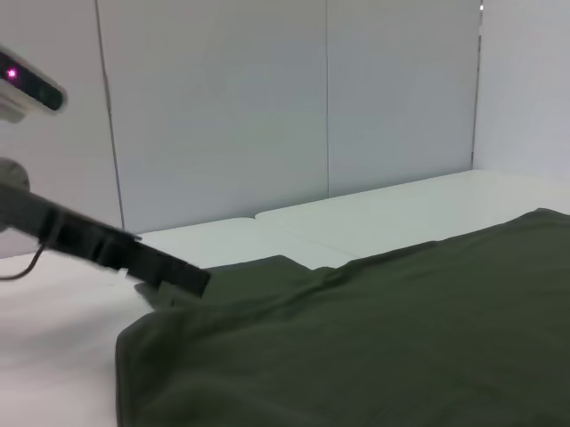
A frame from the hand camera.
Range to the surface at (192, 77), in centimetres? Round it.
About 82 cm.

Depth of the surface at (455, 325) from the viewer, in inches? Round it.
About 19 in.

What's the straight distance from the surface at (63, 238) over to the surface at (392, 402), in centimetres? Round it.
About 27 cm.

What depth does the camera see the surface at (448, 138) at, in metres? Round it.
About 1.17 m.

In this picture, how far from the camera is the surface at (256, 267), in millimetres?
About 643 mm.

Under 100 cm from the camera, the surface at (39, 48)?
Yes.

